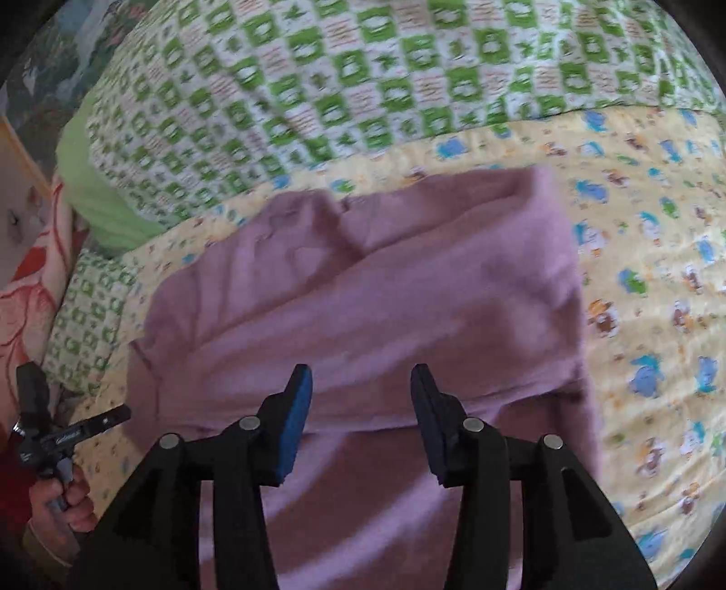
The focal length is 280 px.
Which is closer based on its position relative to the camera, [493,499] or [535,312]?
[493,499]

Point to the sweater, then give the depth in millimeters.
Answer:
(386, 295), 218 millimeters

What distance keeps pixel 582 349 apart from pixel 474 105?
0.277 meters

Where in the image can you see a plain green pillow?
(95, 182)

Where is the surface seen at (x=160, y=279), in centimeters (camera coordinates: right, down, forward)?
(-36.1, -3.7, 41.2)

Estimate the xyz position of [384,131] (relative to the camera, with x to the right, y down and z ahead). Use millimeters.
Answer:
(30, -210, 304)

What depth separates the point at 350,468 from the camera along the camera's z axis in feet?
0.592

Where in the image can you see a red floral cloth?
(27, 282)

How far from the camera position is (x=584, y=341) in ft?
0.451

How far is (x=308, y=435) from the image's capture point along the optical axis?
20.6 centimetres

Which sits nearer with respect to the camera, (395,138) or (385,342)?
(385,342)

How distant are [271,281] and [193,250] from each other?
22.7 centimetres

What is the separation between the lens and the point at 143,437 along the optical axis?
10.03 inches

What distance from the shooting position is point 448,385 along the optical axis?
0.553ft

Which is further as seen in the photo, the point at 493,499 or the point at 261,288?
the point at 261,288

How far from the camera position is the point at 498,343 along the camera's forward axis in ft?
0.547

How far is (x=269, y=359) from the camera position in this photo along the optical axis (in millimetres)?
241

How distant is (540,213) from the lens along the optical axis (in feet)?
0.553

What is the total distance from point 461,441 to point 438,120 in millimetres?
333

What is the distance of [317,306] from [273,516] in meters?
0.192
